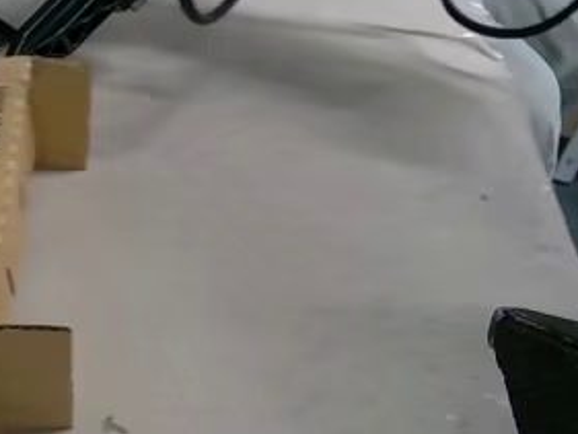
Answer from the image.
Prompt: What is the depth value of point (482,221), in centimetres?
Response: 36.9

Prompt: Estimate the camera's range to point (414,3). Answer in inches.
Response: 20.3

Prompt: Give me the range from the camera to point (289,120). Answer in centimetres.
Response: 39.6

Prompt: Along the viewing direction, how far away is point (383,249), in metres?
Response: 0.340

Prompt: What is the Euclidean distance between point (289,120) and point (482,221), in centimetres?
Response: 10.0

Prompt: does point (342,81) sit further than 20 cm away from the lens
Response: yep

